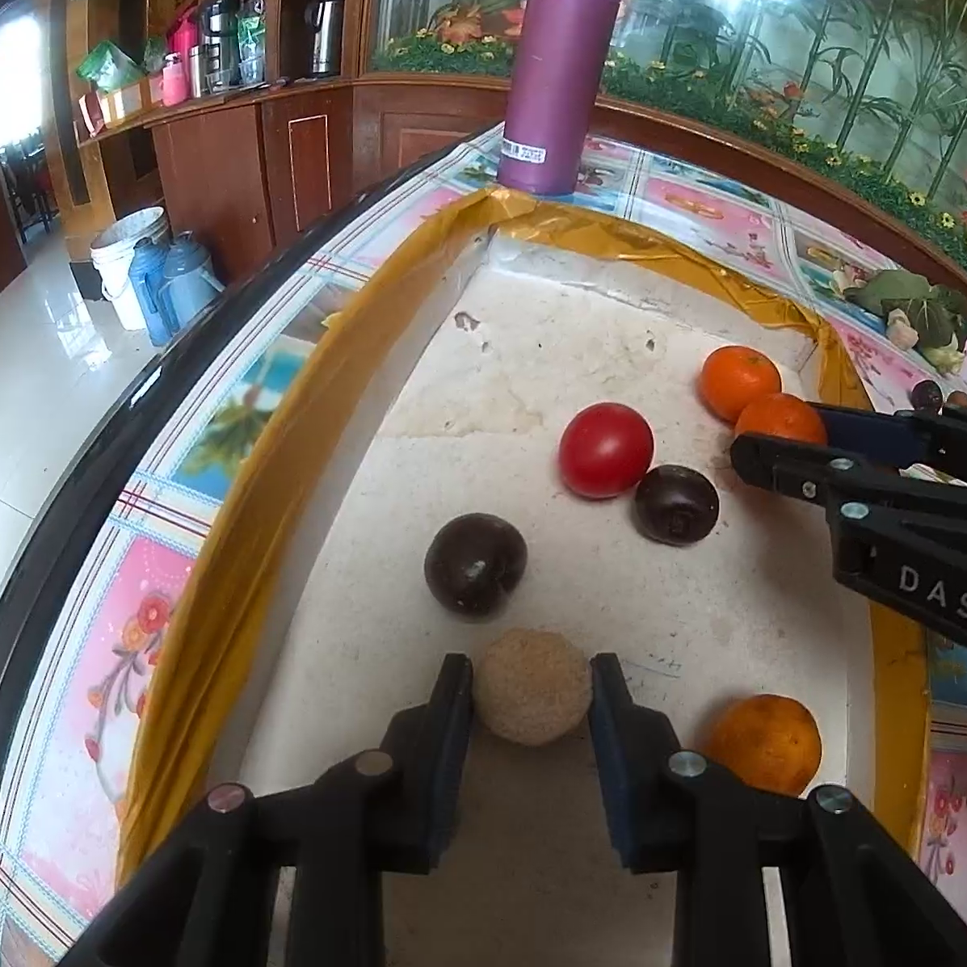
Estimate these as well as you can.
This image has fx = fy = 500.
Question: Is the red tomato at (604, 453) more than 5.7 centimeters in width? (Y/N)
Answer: N.

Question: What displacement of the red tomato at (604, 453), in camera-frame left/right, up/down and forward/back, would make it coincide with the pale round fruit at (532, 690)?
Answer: 2.2 centimeters to the left, 6.0 centimeters down, 3.5 centimeters back.

